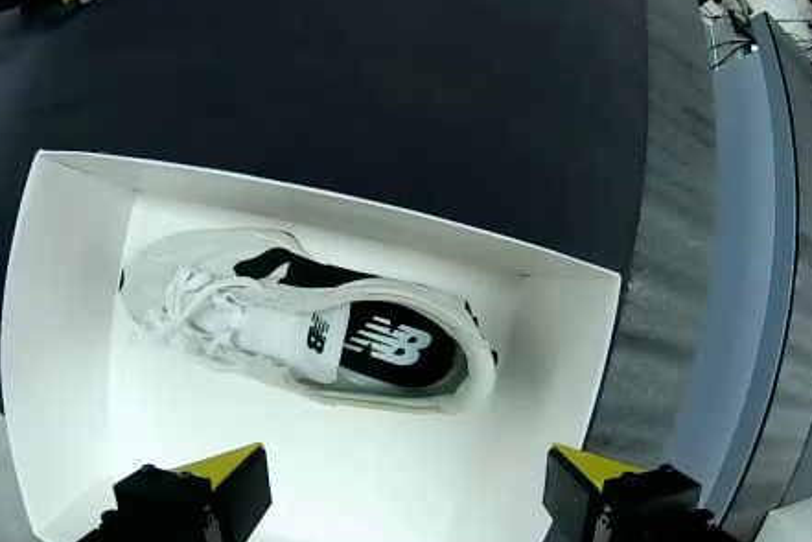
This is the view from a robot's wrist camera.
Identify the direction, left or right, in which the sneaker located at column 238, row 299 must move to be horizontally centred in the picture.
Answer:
Right
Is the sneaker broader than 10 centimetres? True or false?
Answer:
False
